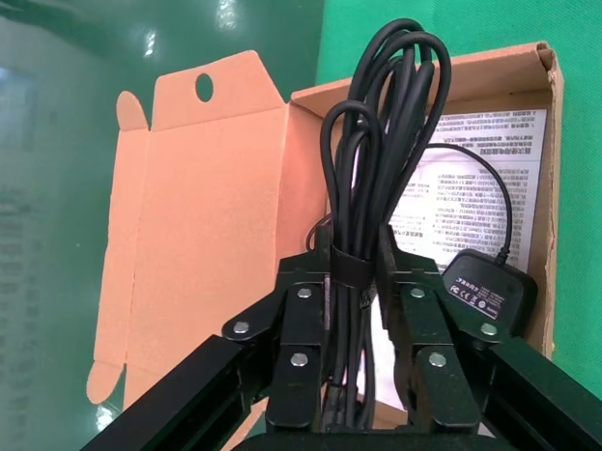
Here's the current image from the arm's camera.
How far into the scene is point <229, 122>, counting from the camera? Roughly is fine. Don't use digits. thirty-five centimetres
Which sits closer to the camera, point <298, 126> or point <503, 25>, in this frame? point <503, 25>
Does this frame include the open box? yes
